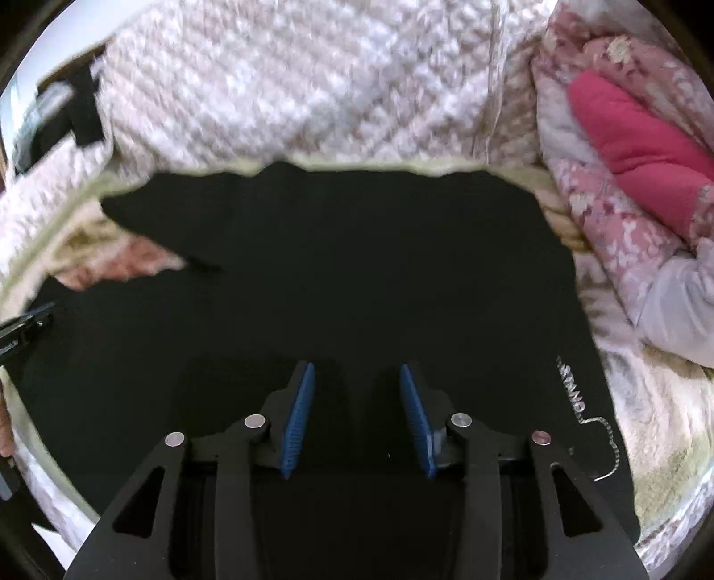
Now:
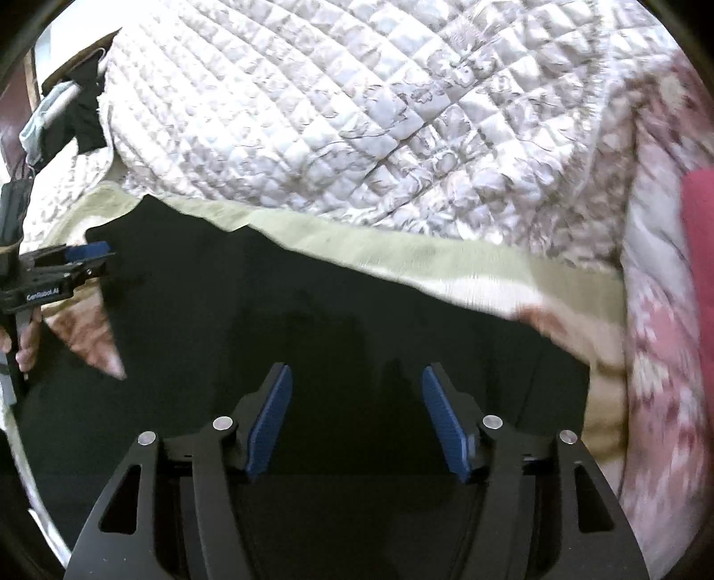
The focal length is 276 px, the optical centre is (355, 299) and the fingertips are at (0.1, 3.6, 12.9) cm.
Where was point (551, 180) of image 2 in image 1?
[477, 114]
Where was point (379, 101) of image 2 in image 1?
[361, 76]
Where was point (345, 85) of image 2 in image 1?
[336, 67]
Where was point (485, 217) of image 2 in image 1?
[438, 147]
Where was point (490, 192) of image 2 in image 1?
[439, 127]
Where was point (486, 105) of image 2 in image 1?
[429, 74]
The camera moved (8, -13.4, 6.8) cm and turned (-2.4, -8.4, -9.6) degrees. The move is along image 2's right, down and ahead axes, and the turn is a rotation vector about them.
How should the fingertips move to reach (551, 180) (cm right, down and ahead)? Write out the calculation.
Same point in image 1: (477, 114)
Lens distortion: too large to triangulate
Estimated depth ≈ 19.7 cm
Right of the camera ≈ 18.9 cm
Down from the camera ≈ -11.5 cm
From the fingertips = (right, down, depth) - fingertips = (18.9, -11.5, 19.7) - (0.1, 3.6, 12.9) = (18.8, -15.1, 6.8) cm
Is that point where the fingertips would close? no
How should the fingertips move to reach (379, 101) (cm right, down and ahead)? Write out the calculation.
Same point in image 1: (361, 76)
Lens distortion: too large to triangulate
Estimated depth ≈ 20.4 cm
Right of the camera ≈ 2.2 cm
Down from the camera ≈ -18.1 cm
From the fingertips = (right, down, depth) - fingertips = (2.2, -18.1, 20.4) - (0.1, 3.6, 12.9) = (2.1, -21.7, 7.5) cm
Is that point where the fingertips would close? no
